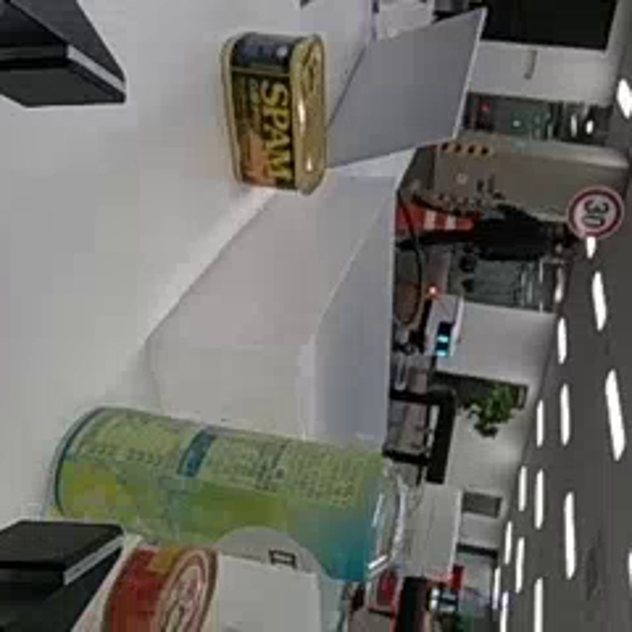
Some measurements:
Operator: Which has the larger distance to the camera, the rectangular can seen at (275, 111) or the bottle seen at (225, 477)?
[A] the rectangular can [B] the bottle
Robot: A
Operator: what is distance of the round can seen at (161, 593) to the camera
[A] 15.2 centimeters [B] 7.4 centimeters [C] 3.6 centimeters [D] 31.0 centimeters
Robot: D
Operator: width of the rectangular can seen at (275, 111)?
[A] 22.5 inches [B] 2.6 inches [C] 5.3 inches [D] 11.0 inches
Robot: B
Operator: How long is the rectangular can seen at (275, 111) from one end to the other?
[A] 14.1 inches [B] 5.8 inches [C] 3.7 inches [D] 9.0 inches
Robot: C
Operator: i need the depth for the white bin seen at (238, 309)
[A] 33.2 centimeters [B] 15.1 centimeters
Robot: A
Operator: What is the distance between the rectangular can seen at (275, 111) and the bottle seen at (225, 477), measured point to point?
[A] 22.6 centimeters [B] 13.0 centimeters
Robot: A
